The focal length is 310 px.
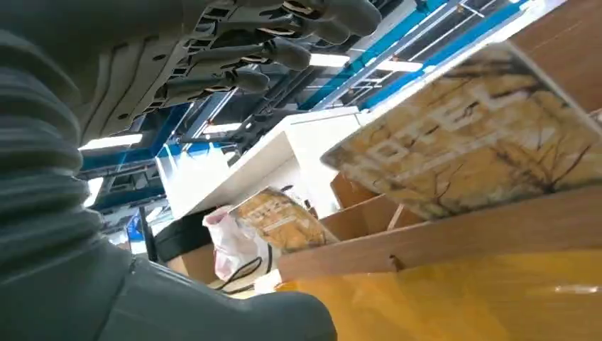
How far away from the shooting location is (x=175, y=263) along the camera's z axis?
101.3cm
